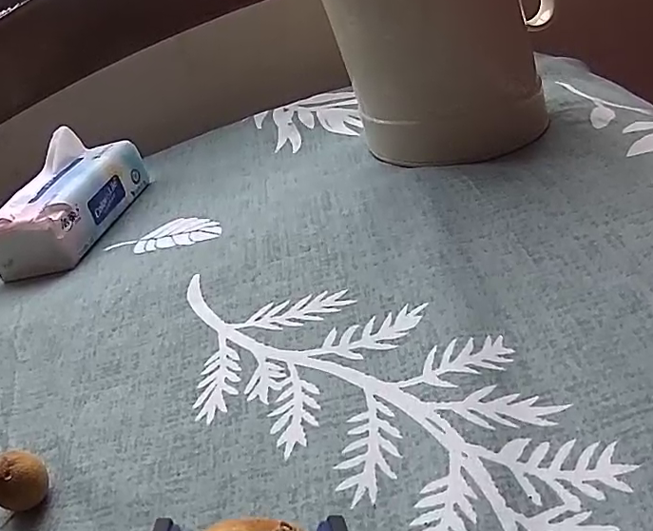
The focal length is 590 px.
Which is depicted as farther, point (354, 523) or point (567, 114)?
point (567, 114)

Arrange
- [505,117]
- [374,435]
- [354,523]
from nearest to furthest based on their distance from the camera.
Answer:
1. [354,523]
2. [374,435]
3. [505,117]

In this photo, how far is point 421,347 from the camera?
210 mm

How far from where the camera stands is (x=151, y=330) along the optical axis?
0.278 metres

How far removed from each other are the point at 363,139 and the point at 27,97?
0.414 m

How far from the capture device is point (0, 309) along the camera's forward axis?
1.211 feet

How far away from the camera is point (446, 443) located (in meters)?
0.170

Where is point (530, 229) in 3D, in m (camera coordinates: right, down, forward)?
(0.093, -0.019, 0.256)

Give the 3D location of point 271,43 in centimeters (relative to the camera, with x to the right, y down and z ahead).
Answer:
(-5.2, -24.0, 59.5)

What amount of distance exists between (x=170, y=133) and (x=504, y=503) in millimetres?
570

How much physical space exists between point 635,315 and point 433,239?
0.102 m

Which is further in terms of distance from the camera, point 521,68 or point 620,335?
point 521,68

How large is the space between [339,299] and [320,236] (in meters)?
0.055

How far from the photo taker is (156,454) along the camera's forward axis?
20.6 cm

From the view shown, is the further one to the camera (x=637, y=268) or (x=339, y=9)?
(x=339, y=9)

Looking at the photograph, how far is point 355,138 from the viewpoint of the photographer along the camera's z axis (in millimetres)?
433

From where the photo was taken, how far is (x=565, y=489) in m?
0.146

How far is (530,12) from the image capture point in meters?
0.594

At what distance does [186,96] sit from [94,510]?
0.509 metres

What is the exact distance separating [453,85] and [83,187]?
0.900 feet

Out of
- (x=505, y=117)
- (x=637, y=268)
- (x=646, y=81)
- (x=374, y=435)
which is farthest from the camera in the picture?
(x=646, y=81)

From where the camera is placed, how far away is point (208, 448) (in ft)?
0.655

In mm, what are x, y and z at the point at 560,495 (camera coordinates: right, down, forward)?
(67, 60, 144)
